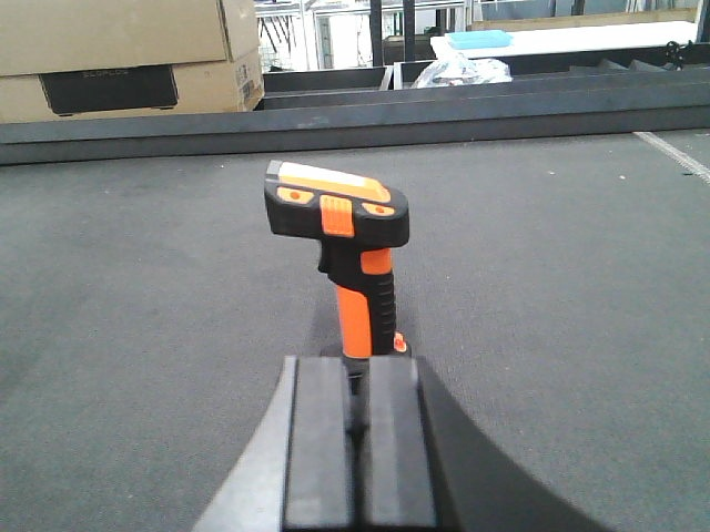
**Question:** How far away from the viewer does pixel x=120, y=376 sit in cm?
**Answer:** 48.9

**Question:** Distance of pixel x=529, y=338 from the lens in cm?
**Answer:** 48.8

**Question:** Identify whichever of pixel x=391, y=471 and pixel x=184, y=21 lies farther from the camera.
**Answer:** pixel x=184, y=21

